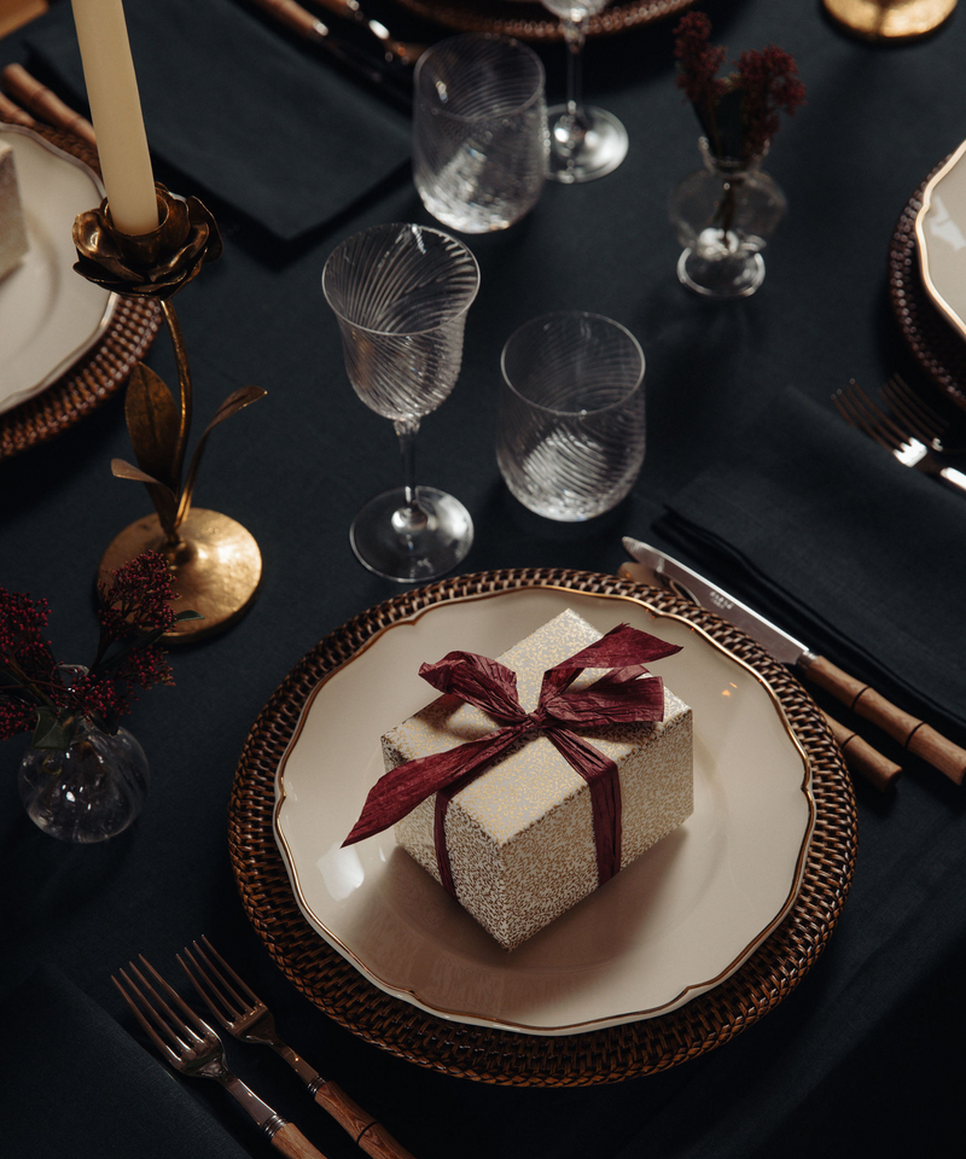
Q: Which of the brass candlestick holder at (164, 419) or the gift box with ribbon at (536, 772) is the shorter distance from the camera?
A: the gift box with ribbon
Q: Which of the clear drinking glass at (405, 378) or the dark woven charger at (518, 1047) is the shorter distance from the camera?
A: the dark woven charger
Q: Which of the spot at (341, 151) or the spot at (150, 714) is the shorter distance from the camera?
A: the spot at (150, 714)
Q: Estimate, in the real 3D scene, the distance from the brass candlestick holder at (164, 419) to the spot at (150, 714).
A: 17.0 centimetres
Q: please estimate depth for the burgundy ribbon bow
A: 91.2 centimetres
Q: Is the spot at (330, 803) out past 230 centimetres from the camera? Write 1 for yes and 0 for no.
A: 0
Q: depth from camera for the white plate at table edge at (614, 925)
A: 92.9 centimetres
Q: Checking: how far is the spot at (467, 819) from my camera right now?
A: 88.5 centimetres
